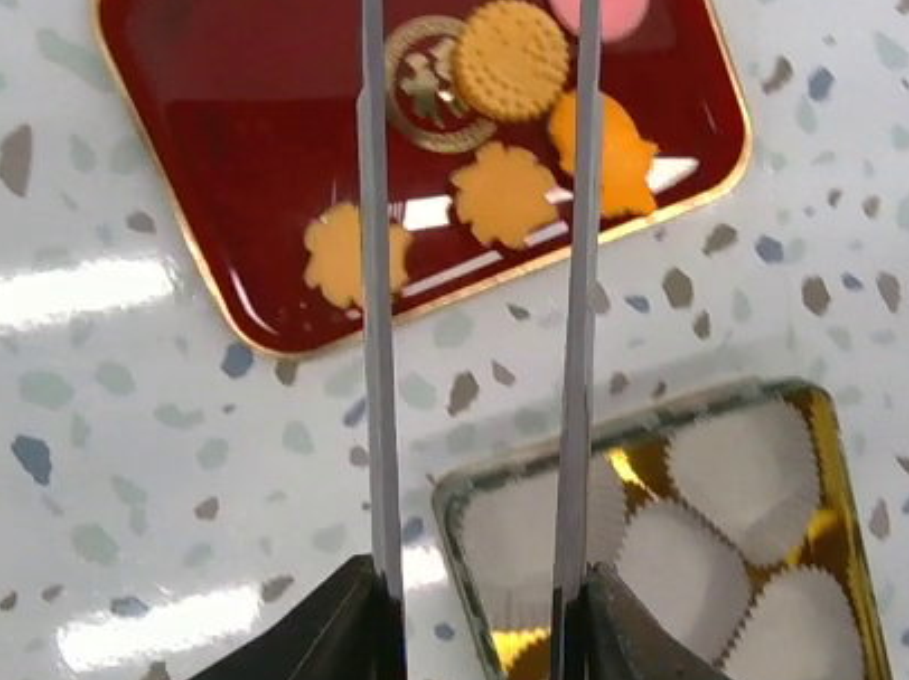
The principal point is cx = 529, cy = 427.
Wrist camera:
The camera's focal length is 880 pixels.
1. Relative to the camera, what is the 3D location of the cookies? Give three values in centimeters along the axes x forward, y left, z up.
(36.0, 0.7, 15.3)
